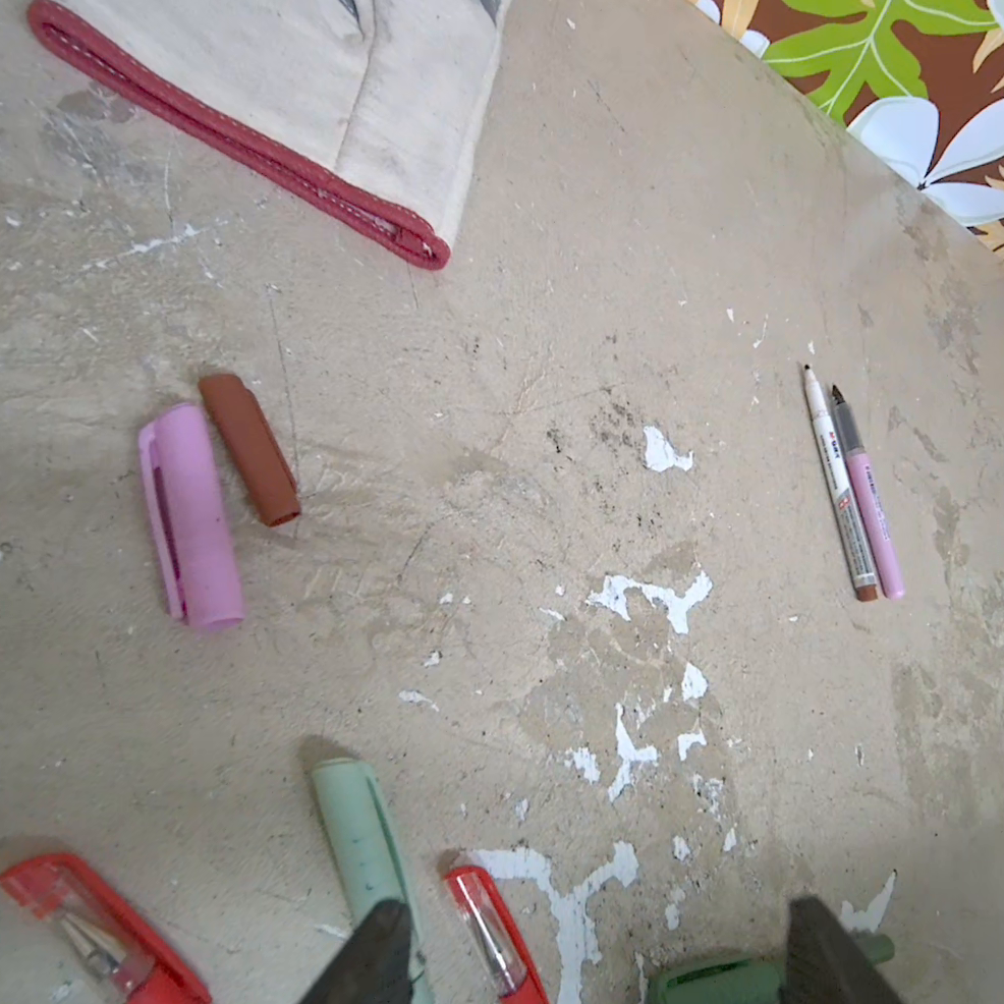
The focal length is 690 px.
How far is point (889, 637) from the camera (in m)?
0.380
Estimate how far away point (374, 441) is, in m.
0.227
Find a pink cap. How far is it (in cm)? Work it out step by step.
Location: (179, 468)
Opposite edges: (165, 413), (212, 629)
Size in the image = sqrt((212 - 165)**2 + (629 - 413)**2) = 221 px
Physical size ~ 5.6 cm
Depth = focal length * physical size / size in the image = 690 * 5.6 / 221 = 17.5 cm
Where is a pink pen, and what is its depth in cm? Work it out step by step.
Location: (844, 417)
Opposite edges: (836, 386), (896, 597)
Size in the image = sqrt((896 - 836)**2 + (597 - 386)**2) = 219 px
Physical size ~ 12.1 cm
Depth = focal length * physical size / size in the image = 690 * 12.1 / 219 = 38.1 cm
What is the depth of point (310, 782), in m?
0.188
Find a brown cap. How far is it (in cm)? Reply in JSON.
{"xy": [233, 409], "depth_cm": 19.4}
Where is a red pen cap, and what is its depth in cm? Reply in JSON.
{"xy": [131, 964], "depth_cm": 15.1}
